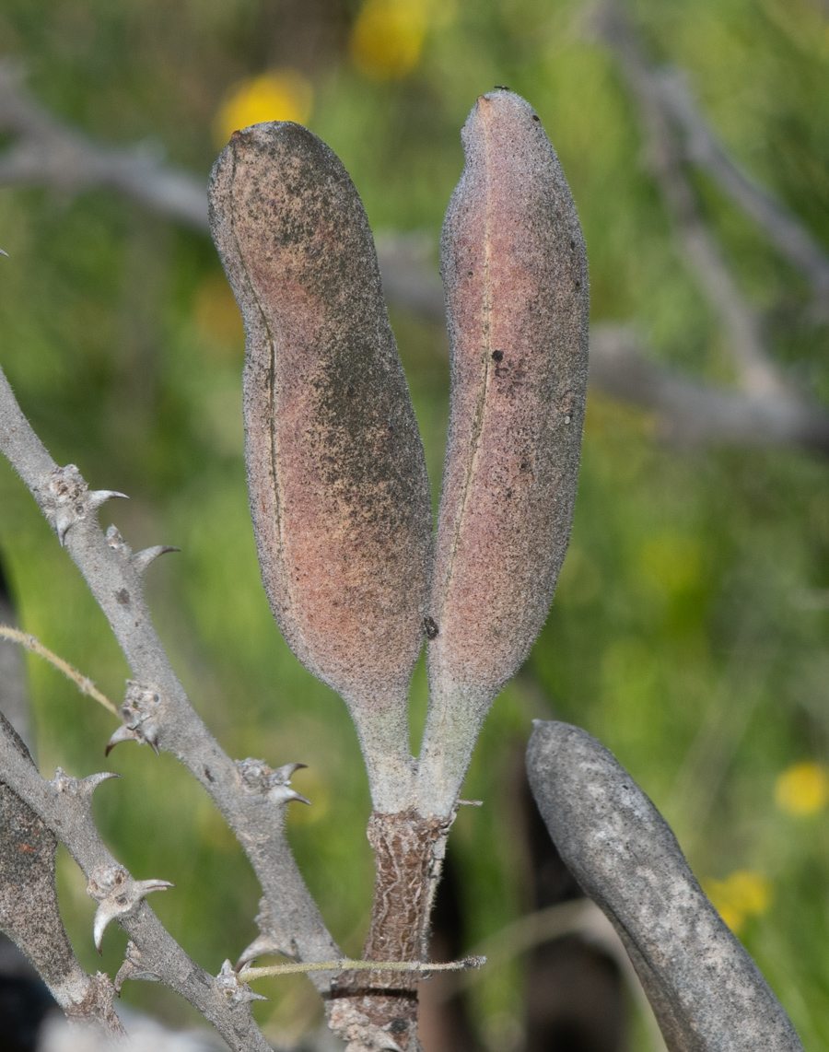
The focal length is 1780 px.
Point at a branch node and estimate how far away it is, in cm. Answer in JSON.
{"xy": [71, 500], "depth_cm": 23.1}
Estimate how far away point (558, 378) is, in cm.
23.9
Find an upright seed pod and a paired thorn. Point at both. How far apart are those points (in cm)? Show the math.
Upright seed pod: at (503, 426), depth ≈ 23.9 cm
Paired thorn: at (117, 895), depth ≈ 23.1 cm
Difference in the image plane ≈ 7.9 cm
Depth difference = 23.9 - 23.1 = 0.8 cm
Distance = sqrt(difference in the image plane^2 + depth difference^2) = sqrt(7.9^2 + 0.8^2) = 7.9 cm
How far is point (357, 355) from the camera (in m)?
0.233
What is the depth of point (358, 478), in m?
0.235
